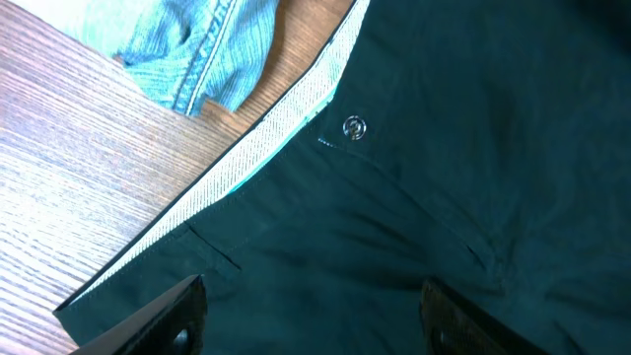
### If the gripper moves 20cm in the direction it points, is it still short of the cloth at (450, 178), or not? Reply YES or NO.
NO

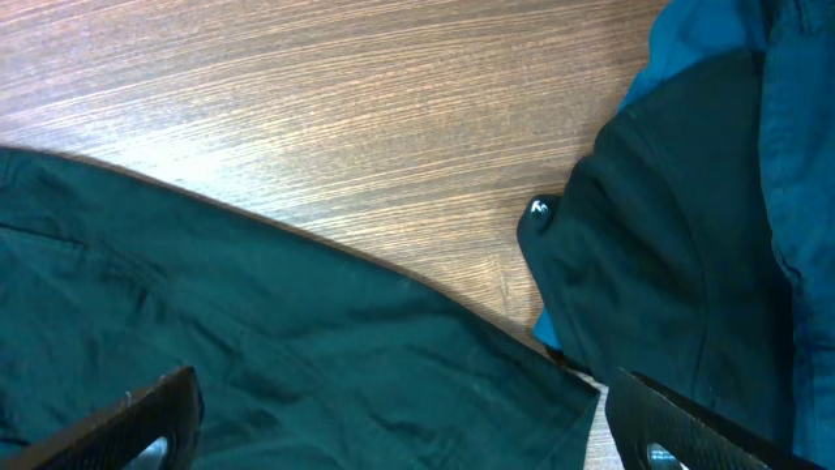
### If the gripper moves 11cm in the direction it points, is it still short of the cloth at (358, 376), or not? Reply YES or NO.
YES

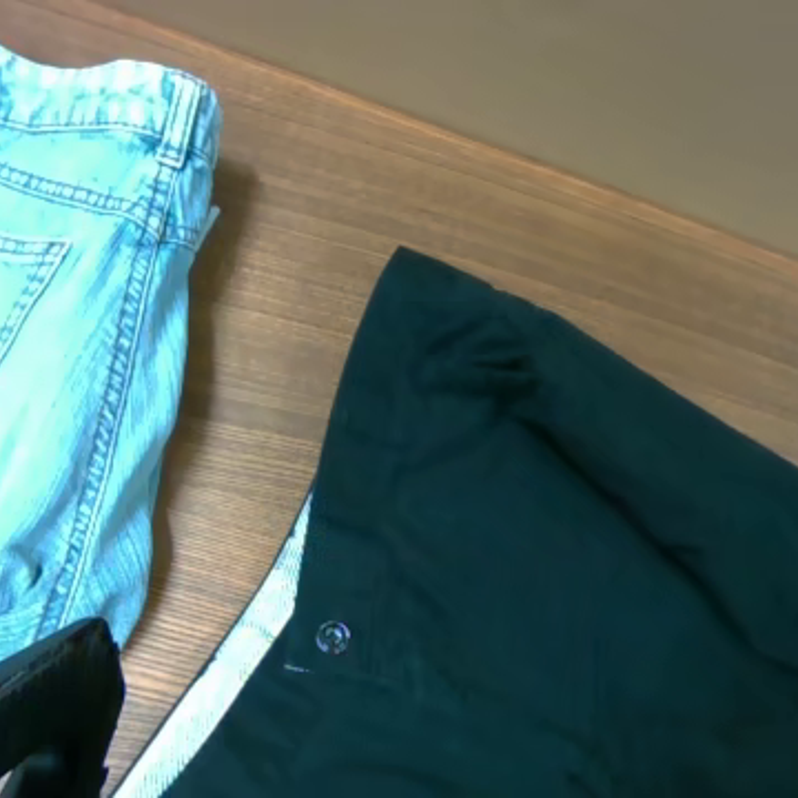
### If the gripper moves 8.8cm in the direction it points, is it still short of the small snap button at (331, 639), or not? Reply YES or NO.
YES

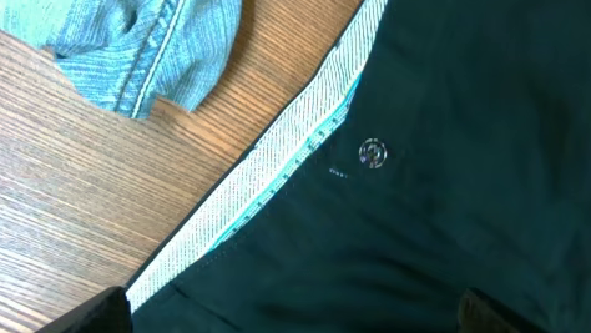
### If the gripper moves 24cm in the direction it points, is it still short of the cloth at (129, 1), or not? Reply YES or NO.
NO

